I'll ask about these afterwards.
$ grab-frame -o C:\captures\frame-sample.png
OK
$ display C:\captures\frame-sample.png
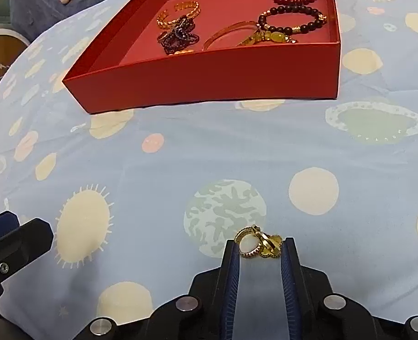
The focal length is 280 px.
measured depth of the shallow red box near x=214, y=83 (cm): 20
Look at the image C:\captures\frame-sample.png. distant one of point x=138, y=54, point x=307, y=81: point x=138, y=54
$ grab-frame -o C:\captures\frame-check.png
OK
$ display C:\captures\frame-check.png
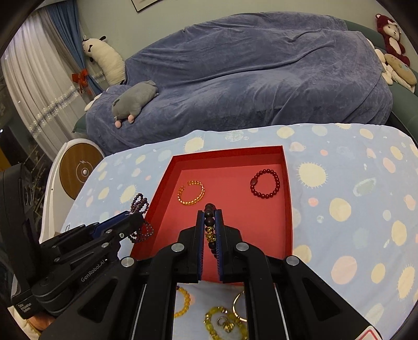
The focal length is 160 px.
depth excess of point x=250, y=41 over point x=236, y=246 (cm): 75
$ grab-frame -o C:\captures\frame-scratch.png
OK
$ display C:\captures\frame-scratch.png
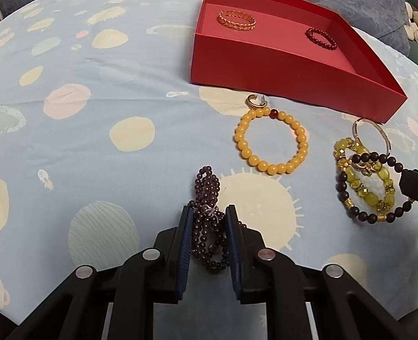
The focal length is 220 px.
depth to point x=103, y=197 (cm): 13
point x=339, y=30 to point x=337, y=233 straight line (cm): 35
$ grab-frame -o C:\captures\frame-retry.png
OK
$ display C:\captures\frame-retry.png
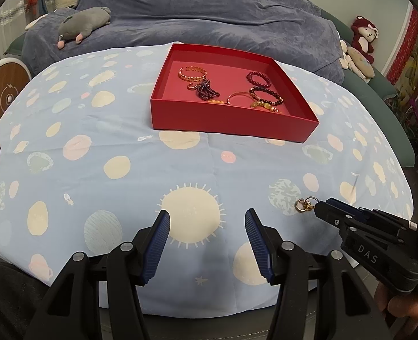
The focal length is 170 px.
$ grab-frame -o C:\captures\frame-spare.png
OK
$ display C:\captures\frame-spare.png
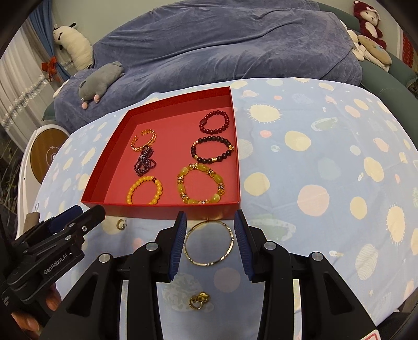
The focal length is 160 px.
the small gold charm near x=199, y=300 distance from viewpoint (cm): 14
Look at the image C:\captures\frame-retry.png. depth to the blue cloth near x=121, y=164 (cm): 19
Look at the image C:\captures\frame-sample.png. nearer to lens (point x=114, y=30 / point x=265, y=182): point x=265, y=182
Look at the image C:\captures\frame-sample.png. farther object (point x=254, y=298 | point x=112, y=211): point x=112, y=211
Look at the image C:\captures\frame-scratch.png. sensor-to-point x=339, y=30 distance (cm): 28
